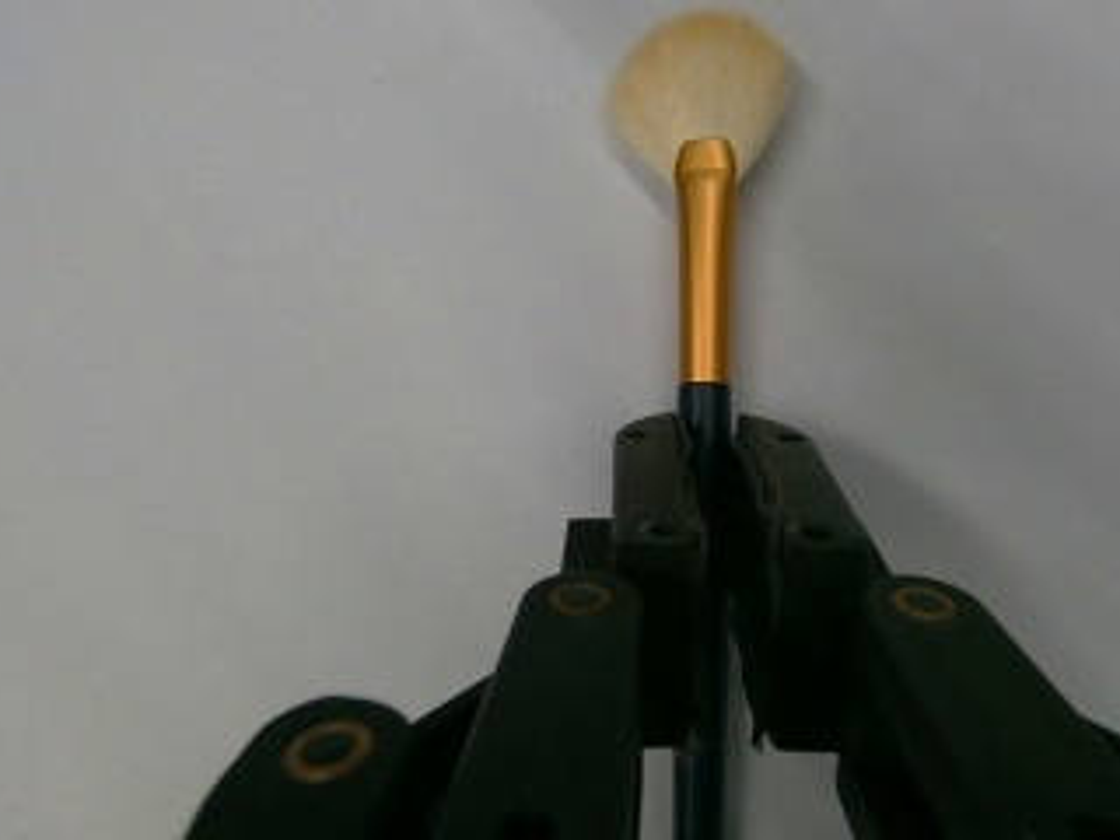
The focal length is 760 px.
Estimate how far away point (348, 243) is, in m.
0.121
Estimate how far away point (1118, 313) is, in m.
0.107
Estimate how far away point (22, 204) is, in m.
0.129
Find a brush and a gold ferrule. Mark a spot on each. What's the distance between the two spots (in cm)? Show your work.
Brush: at (698, 92), depth ≈ 9.0 cm
Gold ferrule: at (705, 159), depth ≈ 8.9 cm
Offset in the image plane ≈ 0.8 cm
Depth offset = 9.0 - 8.9 = 0.1 cm
Total distance = √(offset in the image plane² + depth offset²) = √(0.8² + 0.1²) = 0.8 cm
